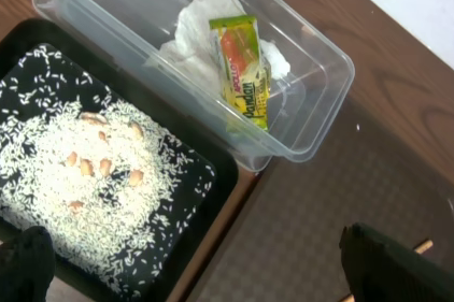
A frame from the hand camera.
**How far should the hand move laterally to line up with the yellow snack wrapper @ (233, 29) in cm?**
4.3 to the right

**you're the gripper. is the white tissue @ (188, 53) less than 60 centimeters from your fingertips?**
yes

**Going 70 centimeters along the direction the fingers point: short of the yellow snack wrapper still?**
no

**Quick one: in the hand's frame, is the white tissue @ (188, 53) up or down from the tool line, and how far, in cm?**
3.6 down

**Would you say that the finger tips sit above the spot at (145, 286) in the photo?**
yes

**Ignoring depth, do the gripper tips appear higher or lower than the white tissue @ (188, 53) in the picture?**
lower

